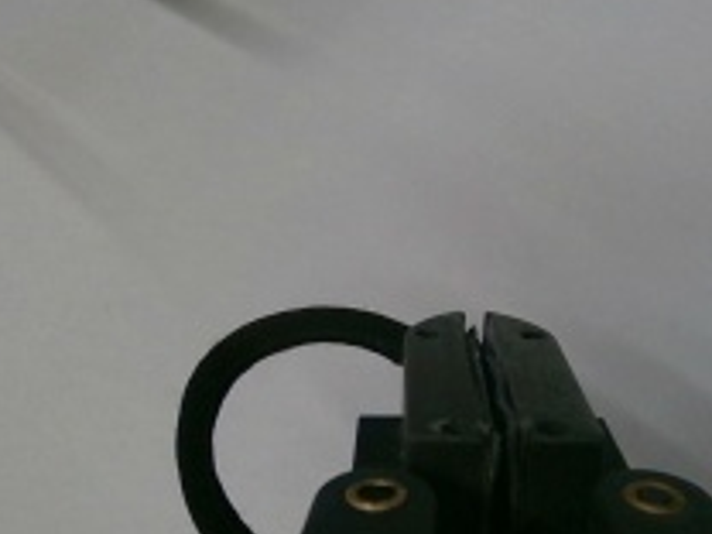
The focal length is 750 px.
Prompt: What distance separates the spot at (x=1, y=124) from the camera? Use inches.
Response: 10.3 in

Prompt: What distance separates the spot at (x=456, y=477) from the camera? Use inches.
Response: 2.8 in

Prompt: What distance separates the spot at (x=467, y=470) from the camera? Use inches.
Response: 2.8 in

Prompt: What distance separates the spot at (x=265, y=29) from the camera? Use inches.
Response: 9.4 in

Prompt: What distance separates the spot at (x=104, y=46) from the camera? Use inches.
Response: 10.4 in

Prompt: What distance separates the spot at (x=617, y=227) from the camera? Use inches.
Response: 6.5 in

